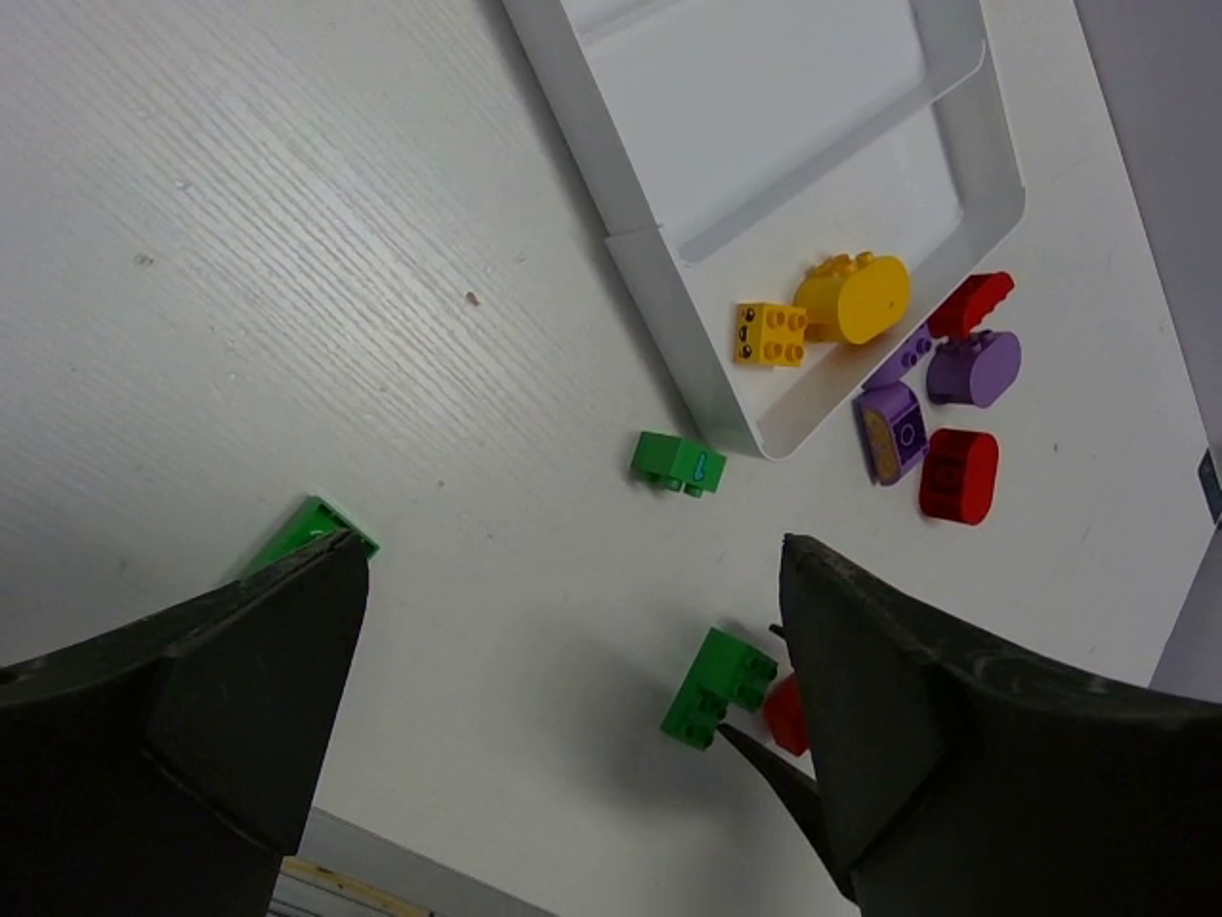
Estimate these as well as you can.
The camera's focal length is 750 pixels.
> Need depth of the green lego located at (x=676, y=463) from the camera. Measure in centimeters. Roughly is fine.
About 35 cm from the camera.
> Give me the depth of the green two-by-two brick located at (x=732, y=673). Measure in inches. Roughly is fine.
The depth is 16 in.
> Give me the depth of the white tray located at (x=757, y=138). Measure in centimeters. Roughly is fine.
Looks like 39 cm.
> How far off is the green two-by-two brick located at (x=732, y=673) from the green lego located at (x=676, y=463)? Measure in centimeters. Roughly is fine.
Estimated: 13 cm.
